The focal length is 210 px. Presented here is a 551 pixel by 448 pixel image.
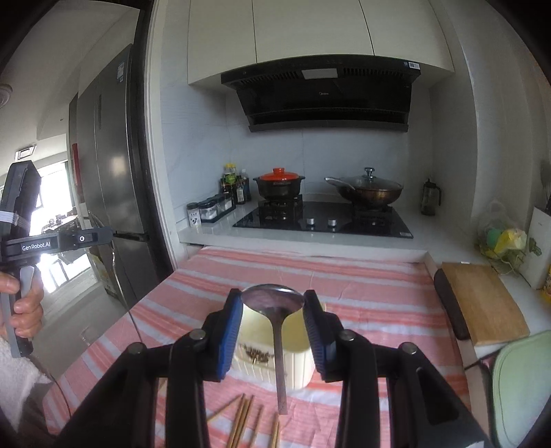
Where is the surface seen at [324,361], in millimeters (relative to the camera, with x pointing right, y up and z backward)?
(19, -44, -64)

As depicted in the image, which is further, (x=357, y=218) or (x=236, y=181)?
(x=236, y=181)

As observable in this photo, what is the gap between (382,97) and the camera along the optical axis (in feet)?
2.382

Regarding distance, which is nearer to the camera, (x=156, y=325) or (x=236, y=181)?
(x=156, y=325)

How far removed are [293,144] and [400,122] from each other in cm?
61.6

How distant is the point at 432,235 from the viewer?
667mm

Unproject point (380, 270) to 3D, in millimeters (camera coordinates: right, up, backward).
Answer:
(343, -100, -601)

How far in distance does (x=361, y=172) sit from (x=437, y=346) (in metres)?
0.973

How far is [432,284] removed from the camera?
49.1cm

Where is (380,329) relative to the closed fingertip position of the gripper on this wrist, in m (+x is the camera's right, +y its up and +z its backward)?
(0.237, -0.165, -0.263)

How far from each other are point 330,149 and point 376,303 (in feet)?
2.923

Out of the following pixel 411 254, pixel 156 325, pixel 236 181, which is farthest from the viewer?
pixel 236 181

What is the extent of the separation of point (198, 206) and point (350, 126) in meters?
0.852

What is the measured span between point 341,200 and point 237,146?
71.1 centimetres

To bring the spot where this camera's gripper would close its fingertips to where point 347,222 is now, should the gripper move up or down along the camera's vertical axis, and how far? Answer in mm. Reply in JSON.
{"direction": "up", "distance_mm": 100}

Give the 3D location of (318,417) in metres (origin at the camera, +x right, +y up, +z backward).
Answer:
(0.075, -0.288, -0.242)

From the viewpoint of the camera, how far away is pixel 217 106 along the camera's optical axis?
3.447 ft

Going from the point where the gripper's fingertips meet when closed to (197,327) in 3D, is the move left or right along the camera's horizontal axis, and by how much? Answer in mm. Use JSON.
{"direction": "left", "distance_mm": 179}

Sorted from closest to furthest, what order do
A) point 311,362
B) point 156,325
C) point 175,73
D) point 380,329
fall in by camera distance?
point 311,362
point 380,329
point 156,325
point 175,73

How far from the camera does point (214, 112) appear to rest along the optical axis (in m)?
1.037

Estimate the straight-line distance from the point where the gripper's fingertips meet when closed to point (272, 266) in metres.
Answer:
0.556

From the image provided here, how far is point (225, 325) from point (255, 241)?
695 millimetres

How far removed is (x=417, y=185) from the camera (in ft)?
3.149

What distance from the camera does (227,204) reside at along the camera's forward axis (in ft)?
3.643

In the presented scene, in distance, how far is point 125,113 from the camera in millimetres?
672

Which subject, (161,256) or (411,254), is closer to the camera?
(411,254)

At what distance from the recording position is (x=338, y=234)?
2.470ft
